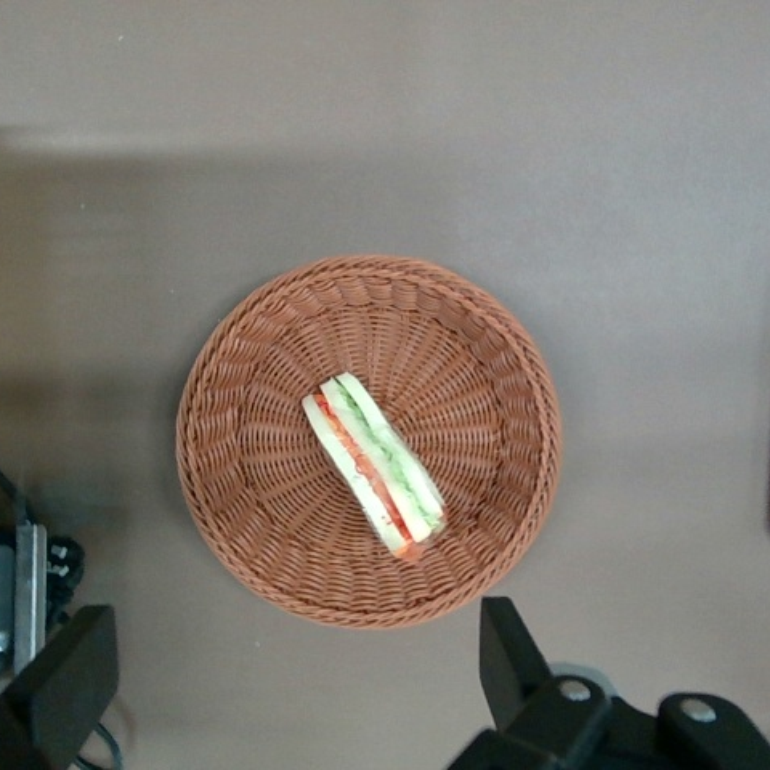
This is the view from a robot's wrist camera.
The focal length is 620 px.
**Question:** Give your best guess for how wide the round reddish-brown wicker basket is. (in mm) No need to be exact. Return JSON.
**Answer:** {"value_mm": 294}

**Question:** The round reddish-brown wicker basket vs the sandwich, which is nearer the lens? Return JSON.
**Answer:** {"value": "sandwich"}

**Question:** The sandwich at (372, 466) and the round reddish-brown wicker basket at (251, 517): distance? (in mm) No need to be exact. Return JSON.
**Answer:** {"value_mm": 135}

